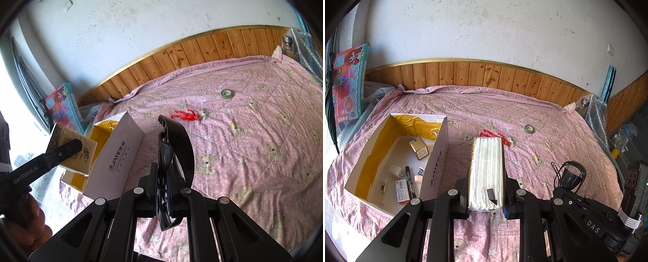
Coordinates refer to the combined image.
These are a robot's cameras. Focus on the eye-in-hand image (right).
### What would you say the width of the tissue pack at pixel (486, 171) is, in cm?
2.4 cm

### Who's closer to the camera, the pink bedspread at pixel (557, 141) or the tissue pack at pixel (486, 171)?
the tissue pack

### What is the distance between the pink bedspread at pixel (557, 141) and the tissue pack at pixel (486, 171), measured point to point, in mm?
567 mm

